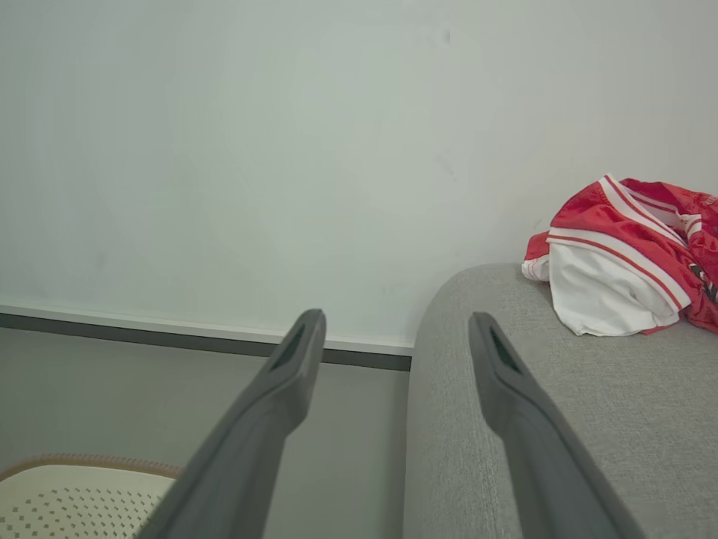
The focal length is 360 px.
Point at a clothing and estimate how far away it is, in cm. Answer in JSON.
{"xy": [653, 253], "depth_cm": 31.7}
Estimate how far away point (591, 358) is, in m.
0.305
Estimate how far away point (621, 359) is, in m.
0.300
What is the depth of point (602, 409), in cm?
26.1
